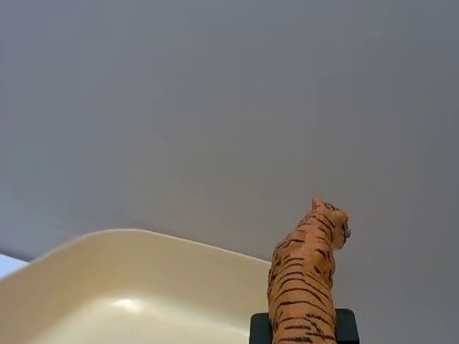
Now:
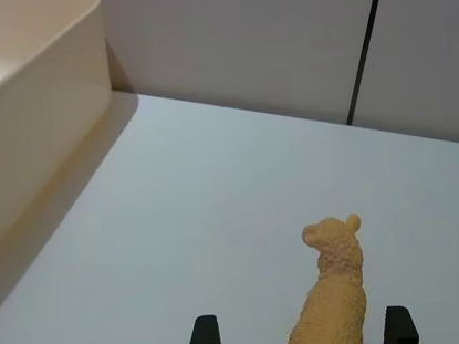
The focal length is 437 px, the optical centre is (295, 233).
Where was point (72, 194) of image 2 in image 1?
out of view
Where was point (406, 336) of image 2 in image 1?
on the gripper
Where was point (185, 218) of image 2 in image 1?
out of view
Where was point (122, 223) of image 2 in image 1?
out of view
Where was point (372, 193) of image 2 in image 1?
out of view
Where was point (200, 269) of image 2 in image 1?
out of view
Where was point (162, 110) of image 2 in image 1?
out of view
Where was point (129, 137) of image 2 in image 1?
out of view
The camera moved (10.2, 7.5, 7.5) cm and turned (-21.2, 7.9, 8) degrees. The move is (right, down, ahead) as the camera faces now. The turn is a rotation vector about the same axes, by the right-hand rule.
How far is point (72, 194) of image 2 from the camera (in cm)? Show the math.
Same point in image 1: out of view, so can't triangulate
Depth by eye ~ 27.6 cm
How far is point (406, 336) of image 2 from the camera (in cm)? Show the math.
Same point in image 1: it moves with the camera, so can't triangulate
Depth by eye ~ 16.4 cm
